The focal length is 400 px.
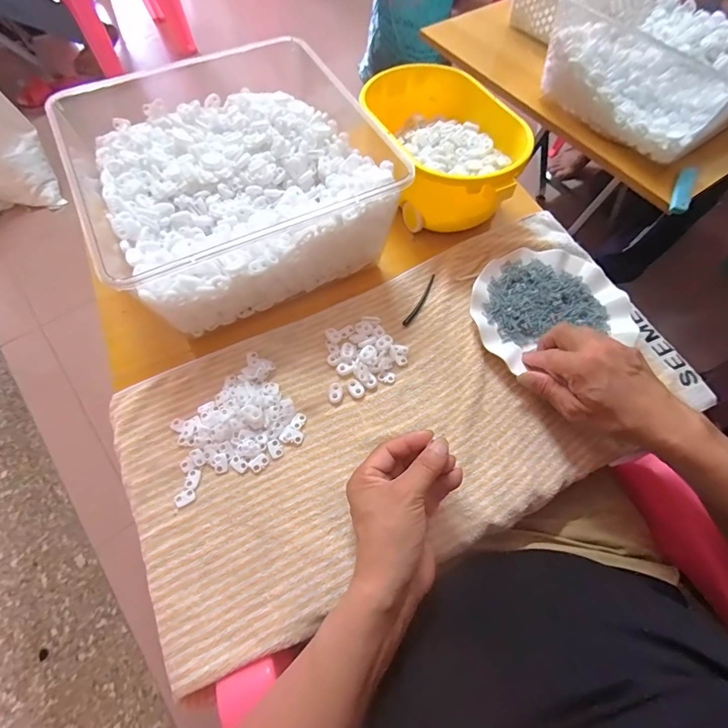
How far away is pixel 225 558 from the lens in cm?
35.8

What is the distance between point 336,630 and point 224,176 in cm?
45.5

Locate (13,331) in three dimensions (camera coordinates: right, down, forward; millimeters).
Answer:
(-919, -86, 1042)

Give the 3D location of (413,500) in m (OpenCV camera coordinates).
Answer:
(0.038, 0.103, 0.302)

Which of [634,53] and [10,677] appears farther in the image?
[10,677]

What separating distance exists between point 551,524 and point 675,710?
0.173 metres

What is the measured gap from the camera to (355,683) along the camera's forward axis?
0.869 feet

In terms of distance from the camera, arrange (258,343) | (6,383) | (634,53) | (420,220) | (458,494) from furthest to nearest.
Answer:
(6,383) → (634,53) → (420,220) → (258,343) → (458,494)

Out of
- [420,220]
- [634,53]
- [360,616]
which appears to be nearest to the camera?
[360,616]

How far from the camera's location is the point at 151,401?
42.5 centimetres

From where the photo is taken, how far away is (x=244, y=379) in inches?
16.72

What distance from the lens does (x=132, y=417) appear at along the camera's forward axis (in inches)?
16.39

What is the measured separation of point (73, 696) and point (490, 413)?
876 mm

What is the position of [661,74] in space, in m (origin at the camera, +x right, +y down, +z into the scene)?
(0.460, -0.447, 0.614)

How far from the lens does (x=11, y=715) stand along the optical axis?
0.684 metres

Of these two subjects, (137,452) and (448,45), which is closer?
(137,452)

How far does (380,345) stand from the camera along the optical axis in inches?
17.69

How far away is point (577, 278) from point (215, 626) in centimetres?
54.1

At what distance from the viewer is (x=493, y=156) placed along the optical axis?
518 mm

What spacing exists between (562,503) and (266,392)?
346mm

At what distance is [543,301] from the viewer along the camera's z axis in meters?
0.473

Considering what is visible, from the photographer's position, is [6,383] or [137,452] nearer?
[137,452]

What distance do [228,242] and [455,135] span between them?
347 millimetres
